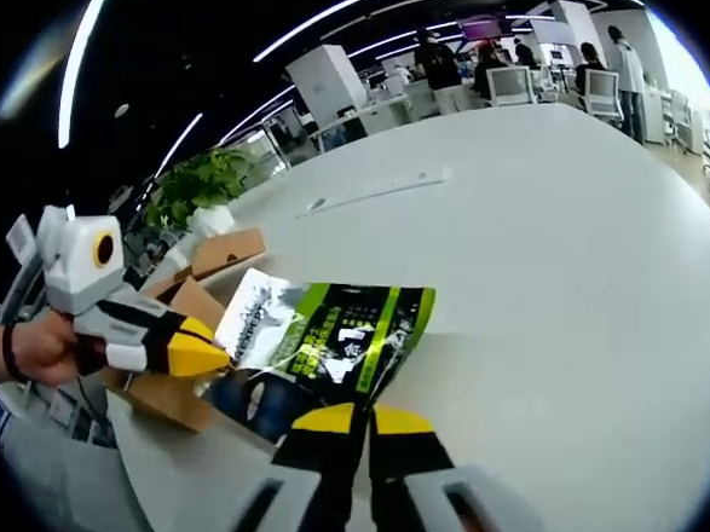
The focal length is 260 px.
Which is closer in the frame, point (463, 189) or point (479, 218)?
point (479, 218)

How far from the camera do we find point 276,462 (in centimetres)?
5.8

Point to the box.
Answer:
(201, 283)

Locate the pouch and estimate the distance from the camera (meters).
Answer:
(333, 331), 0.148 meters

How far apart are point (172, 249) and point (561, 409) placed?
100.4cm

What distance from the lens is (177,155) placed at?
462.3cm

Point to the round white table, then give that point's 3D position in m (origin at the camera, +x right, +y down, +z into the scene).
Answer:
[546, 252], at (0.160, -0.015, 0.171)

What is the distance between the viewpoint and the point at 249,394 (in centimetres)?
14.3

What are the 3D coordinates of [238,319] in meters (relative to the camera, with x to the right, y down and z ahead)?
(-0.092, 0.041, 0.184)

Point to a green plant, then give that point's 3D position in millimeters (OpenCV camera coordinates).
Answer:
(201, 188), at (-445, -234, 620)

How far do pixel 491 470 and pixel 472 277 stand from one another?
145 millimetres

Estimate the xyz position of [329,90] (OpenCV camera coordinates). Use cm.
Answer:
(-55.1, -370.9, 440.5)

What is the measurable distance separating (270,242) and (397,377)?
1.252 ft

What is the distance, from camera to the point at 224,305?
0.362 meters

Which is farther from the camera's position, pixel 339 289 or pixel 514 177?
pixel 514 177

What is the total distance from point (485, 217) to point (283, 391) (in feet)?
0.804

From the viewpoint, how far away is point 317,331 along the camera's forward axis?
0.152m

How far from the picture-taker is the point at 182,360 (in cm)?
13.6

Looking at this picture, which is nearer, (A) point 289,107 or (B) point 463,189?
(B) point 463,189

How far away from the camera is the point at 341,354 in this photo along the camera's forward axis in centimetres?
13.5

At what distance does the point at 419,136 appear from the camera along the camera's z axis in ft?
2.041
